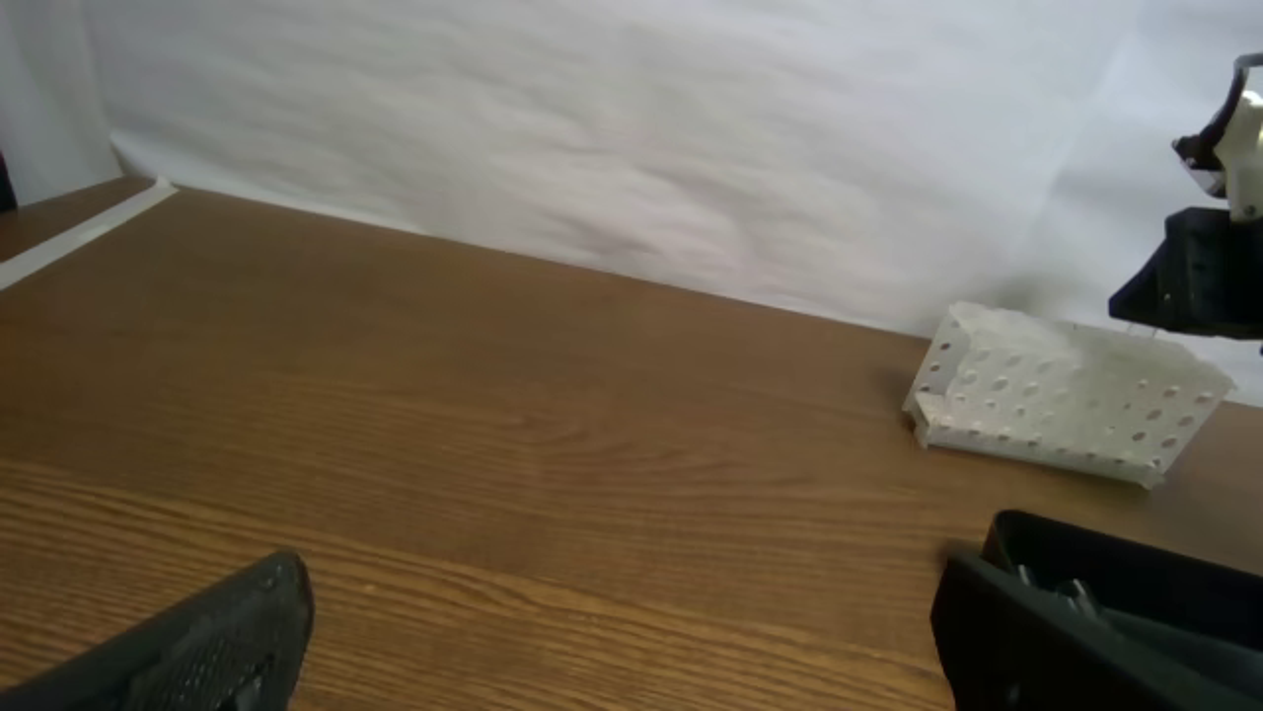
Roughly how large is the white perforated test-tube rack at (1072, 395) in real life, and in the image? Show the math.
Actual span ≈ 19.0 cm
Edge pixels: (919, 369), (1200, 423)
Span in the image = √((1200 - 919)² + (423 - 369)²) = 286 px
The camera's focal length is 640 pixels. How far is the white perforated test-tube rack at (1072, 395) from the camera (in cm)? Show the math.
Depth = focal length × actual span / span in the image = 640 × 19.0 / 286 = 42.5 cm
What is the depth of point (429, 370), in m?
0.445
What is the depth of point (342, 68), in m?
0.580
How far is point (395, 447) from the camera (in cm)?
37.3
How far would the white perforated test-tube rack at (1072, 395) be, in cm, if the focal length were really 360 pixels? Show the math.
Depth = focal length × actual span / span in the image = 360 × 19.0 / 286 = 23.9 cm
